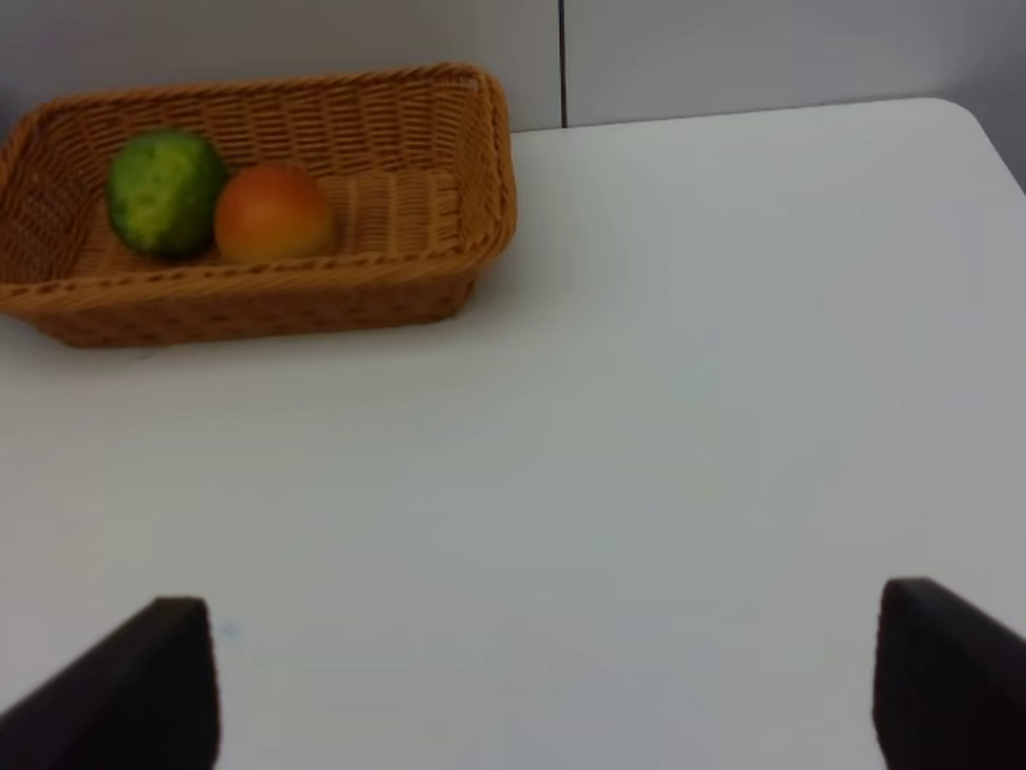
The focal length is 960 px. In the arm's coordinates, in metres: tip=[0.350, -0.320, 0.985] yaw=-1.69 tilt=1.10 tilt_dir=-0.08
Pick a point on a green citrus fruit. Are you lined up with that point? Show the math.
Green citrus fruit: at (165, 193)
Spot straight below the gripper: below the picture
Gap right in the picture ≈ -0.198 m
Gap up in the picture ≈ 0.354 m
Picture right, in the arm's axes = (cos(yaw), sin(yaw)) = (cos(-1.69), sin(-1.69)) = (-0.119, -0.993)
Picture up, in the arm's axes = (-sin(yaw), cos(yaw)) = (0.993, -0.119)
Move = gap right × picture right + gap up × picture up = -0.198 × (-0.119, -0.993) + 0.354 × (0.993, -0.119) = (0.375, 0.154) m
New position = tip + move = (0.350, -0.320) + (0.375, 0.154) = (0.725, -0.166) m
Distance to move = √(0.375² + 0.154²) = 0.405 m
Lined up (within 0.02 m)? 0.405 ≥ 0.02, so no
